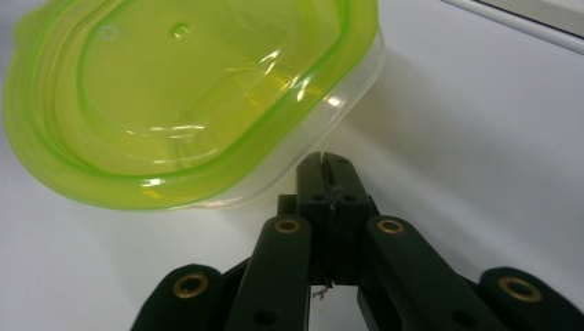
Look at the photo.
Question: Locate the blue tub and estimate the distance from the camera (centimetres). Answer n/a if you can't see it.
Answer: n/a

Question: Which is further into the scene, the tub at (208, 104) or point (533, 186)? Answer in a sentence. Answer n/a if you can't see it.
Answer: Of the tub at (208, 104) and point (533, 186), the more remote from the camera is the tub at (208, 104).

